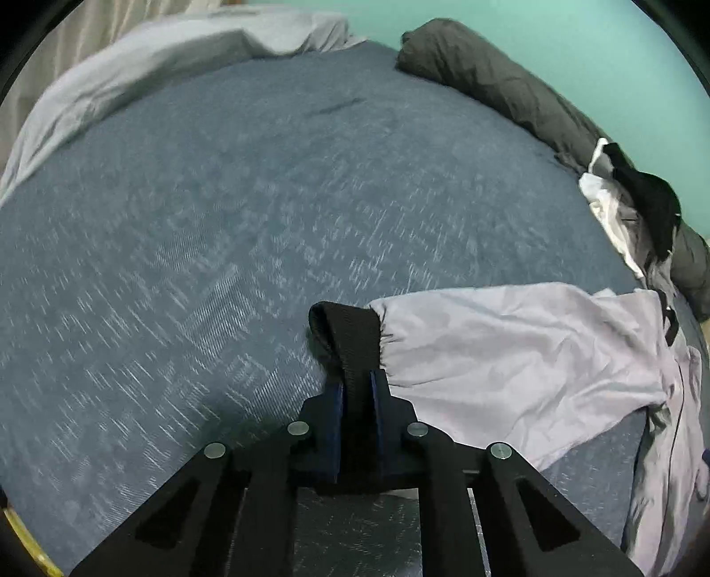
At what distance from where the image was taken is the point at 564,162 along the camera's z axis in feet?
1.742

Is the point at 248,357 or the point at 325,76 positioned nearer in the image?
the point at 248,357

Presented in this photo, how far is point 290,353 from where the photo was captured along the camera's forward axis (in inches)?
5.55

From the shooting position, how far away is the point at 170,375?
11.5 centimetres

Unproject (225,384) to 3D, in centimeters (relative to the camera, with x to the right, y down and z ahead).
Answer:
(-6.6, 4.2, 12.3)

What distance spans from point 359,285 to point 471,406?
0.332 feet

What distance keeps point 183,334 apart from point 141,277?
5.3 centimetres

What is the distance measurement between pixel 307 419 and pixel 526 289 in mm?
187

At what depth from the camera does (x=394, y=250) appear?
196 millimetres

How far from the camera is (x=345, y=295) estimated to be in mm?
167

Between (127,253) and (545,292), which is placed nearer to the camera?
(127,253)

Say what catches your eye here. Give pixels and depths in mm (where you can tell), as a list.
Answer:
- pale sheet (155,62)
- black cuff (351,342): 125 mm
- rolled dark grey duvet (510,93): 519 mm

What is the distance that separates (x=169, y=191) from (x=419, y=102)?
502mm

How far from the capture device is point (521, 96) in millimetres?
514

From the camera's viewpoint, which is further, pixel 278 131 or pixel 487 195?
pixel 487 195

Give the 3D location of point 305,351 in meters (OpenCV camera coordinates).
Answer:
(-0.027, 0.027, 0.144)

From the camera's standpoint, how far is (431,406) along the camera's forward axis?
0.138m

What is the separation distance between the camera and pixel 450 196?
0.261 m
